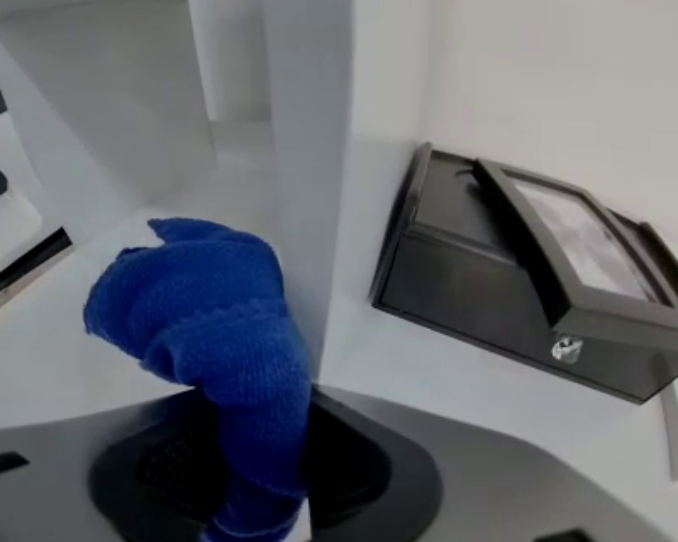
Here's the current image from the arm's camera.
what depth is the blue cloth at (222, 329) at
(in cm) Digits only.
6.9
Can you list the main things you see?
A blue cloth, a dark box with a windowed lid, white surfaces, and your gripper
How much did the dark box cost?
I can't tell what the box cost from a photo.
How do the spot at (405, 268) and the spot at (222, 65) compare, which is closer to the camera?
spot at (405, 268)
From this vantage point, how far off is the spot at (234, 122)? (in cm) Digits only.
28.2
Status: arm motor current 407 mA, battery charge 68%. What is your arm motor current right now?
407 mA
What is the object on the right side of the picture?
It is a dark box with a clear window in its lid and a shiny knob.
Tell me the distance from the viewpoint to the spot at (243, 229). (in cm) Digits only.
22.3
